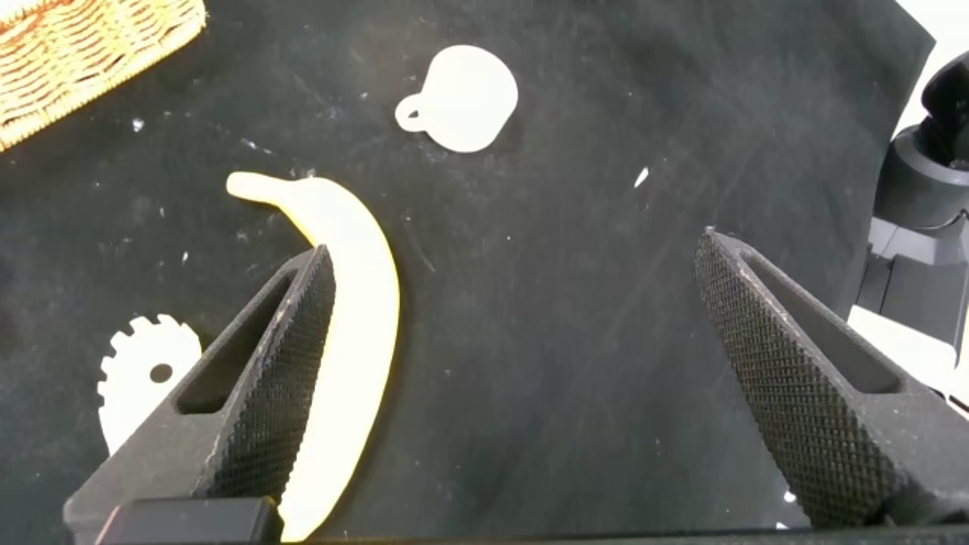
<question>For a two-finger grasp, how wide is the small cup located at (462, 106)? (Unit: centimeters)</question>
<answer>5.3 cm</answer>
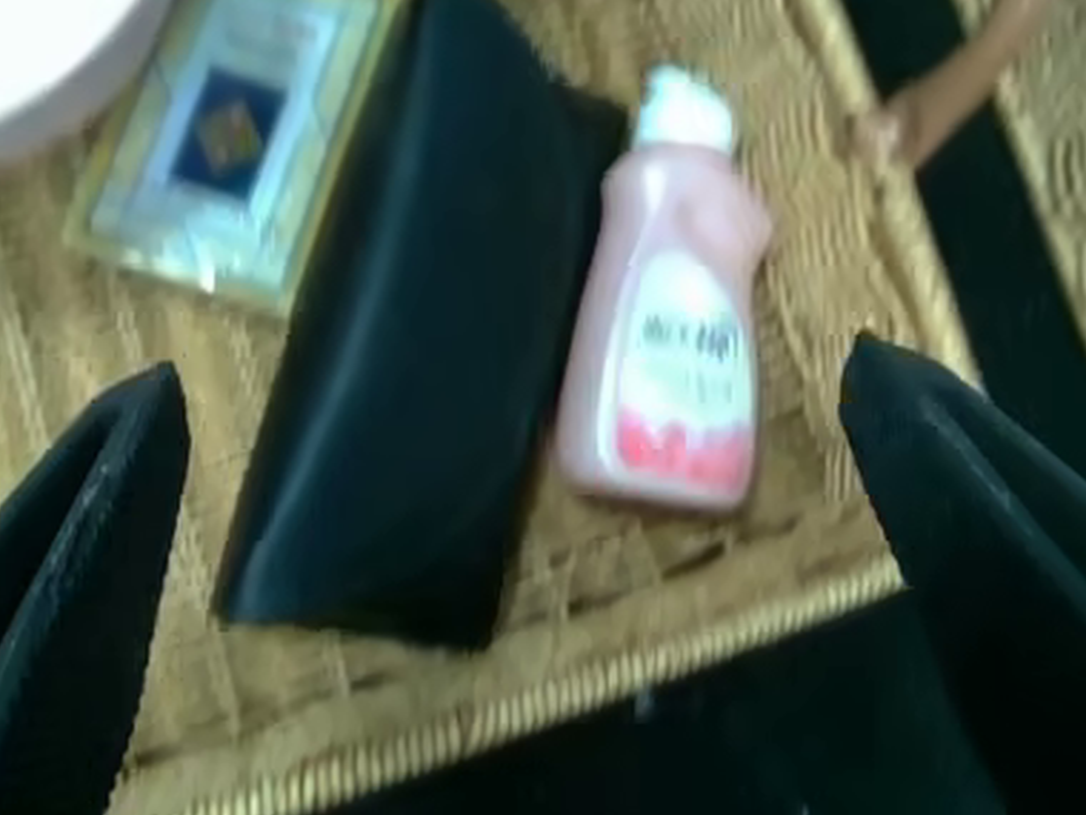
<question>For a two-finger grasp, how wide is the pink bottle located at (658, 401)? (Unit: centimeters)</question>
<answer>4.4 cm</answer>
